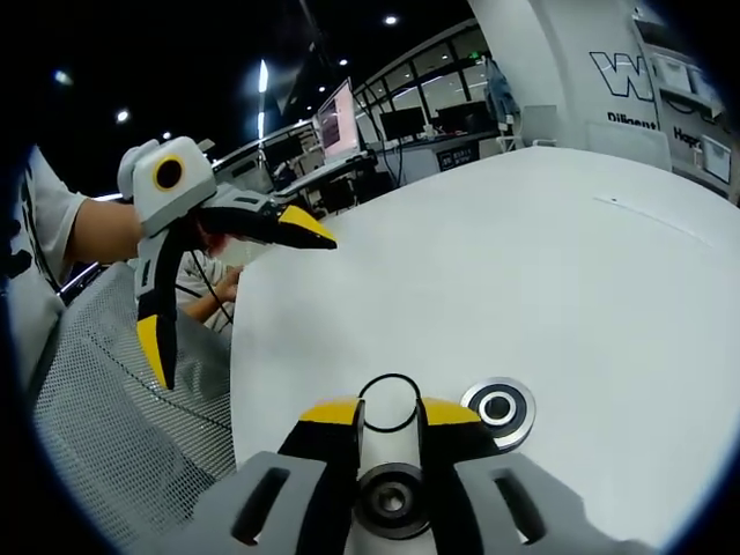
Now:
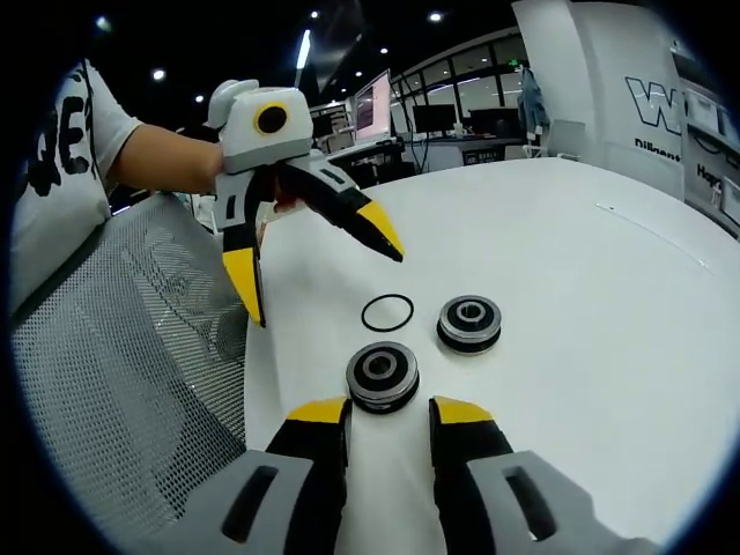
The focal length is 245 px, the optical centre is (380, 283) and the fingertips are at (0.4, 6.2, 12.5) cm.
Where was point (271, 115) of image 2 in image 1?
[166, 170]
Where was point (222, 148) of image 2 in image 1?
[138, 215]
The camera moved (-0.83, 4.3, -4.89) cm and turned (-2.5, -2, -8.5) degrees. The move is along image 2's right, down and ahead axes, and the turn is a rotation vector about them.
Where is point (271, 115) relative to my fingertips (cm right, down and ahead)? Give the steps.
Same point in image 1: (166, 170)
Lens distortion: too large to triangulate
Depth by eye ≈ 13.4 cm
Right of the camera ≈ -8.0 cm
Down from the camera ≈ -12.3 cm
From the fingertips = (right, down, depth) − fingertips = (-8.0, -12.3, 13.4) − (0.4, 6.2, 12.5) = (-8.4, -18.5, 0.9) cm
Between the fingers? no
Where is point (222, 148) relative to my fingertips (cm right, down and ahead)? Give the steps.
Same point in image 1: (138, 215)
Lens distortion: too large to triangulate
Depth by eye ≈ 13.7 cm
Right of the camera ≈ -12.1 cm
Down from the camera ≈ -10.4 cm
From the fingertips = (right, down, depth) − fingertips = (-12.1, -10.4, 13.7) − (0.4, 6.2, 12.5) = (-12.5, -16.6, 1.2) cm
Between the fingers? no
